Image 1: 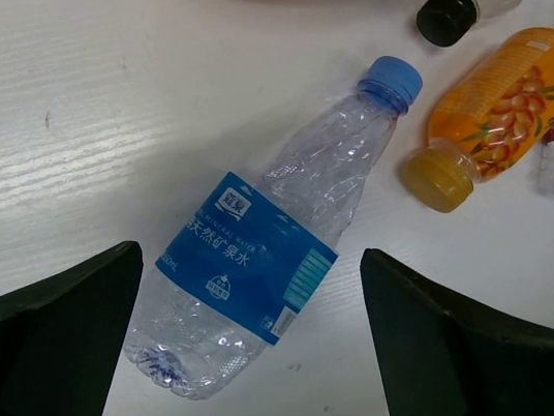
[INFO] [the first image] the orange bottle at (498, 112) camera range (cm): 22.8
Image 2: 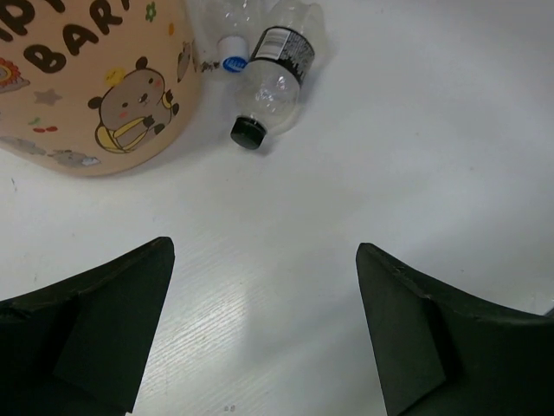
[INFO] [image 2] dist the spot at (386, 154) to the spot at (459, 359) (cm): 28.9
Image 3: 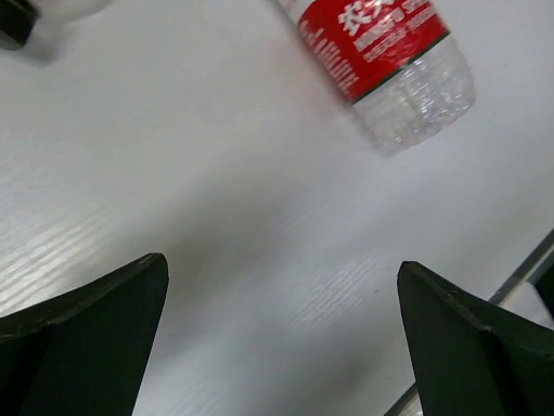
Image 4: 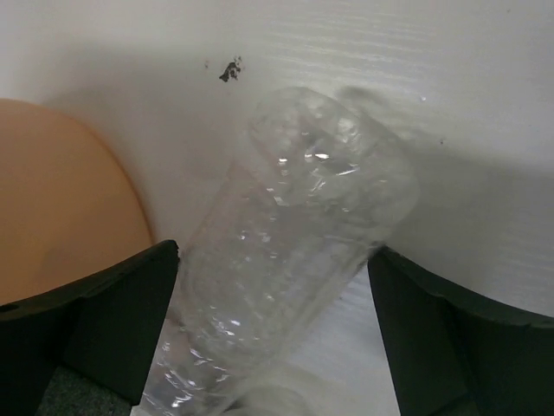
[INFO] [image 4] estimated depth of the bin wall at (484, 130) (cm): 11.9
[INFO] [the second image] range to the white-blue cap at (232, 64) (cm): 33.6
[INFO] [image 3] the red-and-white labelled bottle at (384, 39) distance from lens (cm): 20.7
